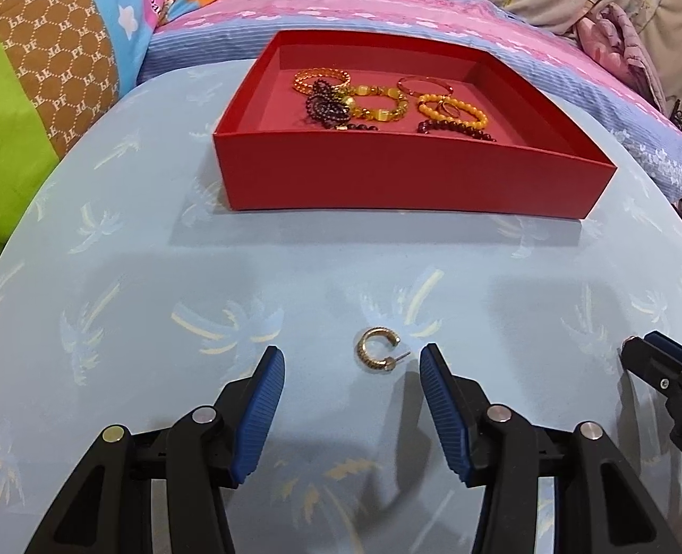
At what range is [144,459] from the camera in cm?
6.4

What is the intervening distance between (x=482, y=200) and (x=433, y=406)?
12.2cm

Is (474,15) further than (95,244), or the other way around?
(474,15)

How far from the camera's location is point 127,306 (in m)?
0.14

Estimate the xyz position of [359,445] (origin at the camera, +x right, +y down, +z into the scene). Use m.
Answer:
(0.007, 0.062, 0.110)

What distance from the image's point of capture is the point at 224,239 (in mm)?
162

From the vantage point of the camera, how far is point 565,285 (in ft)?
0.51

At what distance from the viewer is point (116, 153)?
0.21m

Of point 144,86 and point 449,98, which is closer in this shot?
point 449,98

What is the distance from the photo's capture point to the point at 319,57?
294 millimetres

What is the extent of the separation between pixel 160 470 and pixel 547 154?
21.1cm

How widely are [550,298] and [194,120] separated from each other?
29.1 cm

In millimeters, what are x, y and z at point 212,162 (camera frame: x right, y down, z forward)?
(-87, -76, 199)

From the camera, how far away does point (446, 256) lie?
0.16 metres

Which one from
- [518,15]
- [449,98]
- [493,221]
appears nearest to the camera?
[493,221]

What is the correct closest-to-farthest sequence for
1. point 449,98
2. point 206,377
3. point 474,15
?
point 206,377 < point 449,98 < point 474,15

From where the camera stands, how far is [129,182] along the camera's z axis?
0.613 ft

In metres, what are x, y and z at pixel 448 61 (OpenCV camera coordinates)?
(0.120, -0.244, 0.297)

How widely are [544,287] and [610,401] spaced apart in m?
0.07

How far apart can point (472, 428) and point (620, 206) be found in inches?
10.66

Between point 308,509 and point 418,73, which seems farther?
point 418,73

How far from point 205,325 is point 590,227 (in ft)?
0.83

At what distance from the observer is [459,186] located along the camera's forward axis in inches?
6.41
